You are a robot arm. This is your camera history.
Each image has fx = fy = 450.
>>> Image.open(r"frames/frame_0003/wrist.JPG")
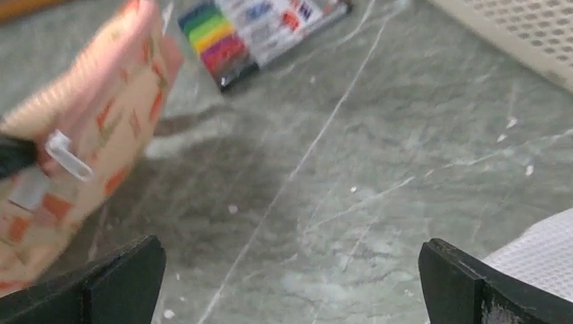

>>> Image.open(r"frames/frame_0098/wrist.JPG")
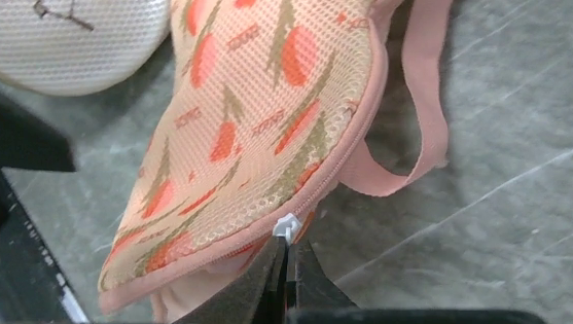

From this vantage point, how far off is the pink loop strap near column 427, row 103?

~22.9 cm

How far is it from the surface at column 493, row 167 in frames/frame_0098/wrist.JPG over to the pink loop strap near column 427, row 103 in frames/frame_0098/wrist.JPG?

~4.6 cm

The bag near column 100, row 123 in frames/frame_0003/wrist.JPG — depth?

~20.5 cm

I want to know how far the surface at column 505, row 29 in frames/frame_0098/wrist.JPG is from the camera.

~22.9 cm

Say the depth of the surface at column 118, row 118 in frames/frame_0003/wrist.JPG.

~21.7 cm

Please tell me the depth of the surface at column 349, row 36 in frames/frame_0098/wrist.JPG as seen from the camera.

~19.4 cm

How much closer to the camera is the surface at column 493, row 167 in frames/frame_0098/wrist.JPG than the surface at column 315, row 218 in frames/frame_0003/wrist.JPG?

13.0 cm

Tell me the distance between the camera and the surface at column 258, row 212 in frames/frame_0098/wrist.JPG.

~15.3 cm

